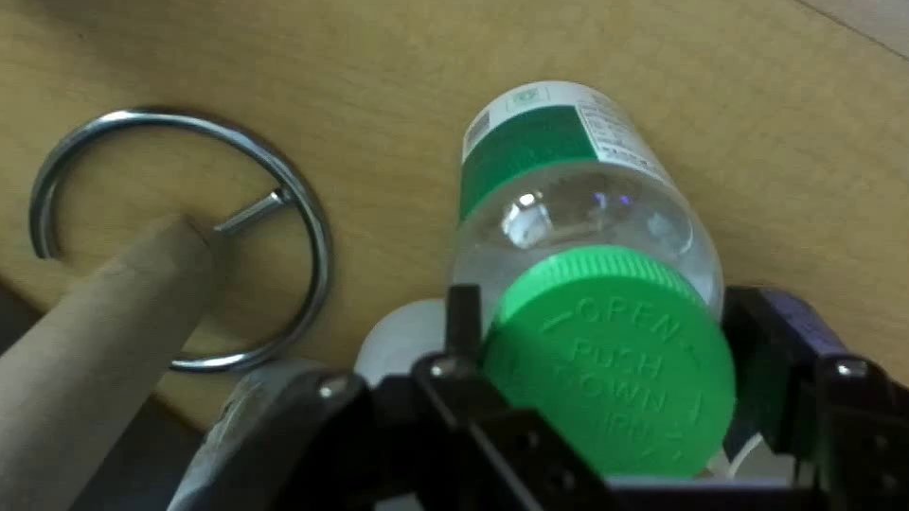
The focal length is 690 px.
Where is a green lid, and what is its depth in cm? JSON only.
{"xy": [608, 356], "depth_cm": 14.7}
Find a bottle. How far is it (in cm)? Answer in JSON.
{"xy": [554, 209], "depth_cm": 17.6}
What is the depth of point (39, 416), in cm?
19.1
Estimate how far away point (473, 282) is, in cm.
17.9
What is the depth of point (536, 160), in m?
0.187
